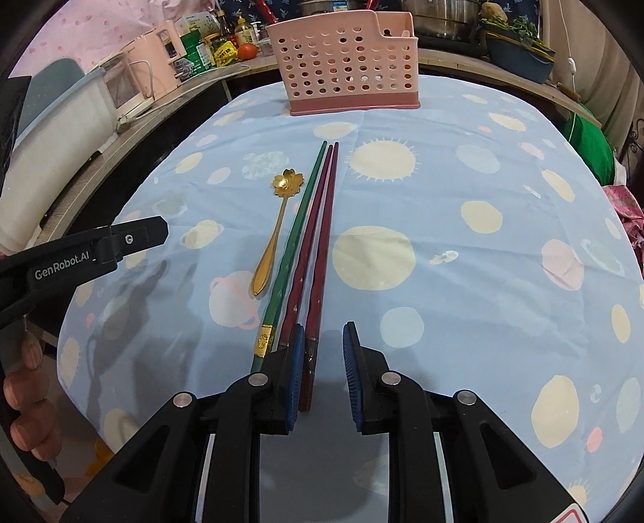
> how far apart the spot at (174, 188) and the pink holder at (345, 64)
Somewhere around 0.26 m.
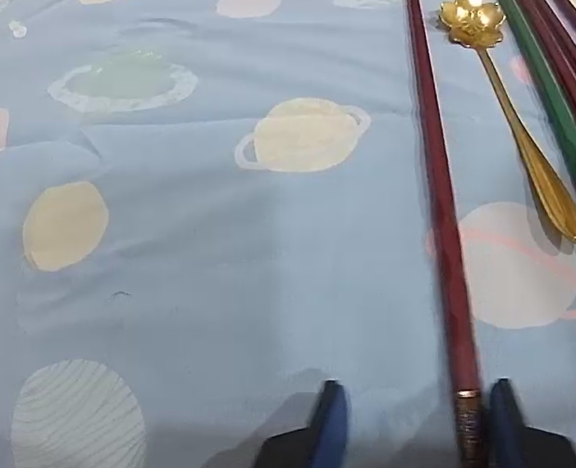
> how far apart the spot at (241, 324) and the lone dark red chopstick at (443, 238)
Somewhere around 0.06 m.
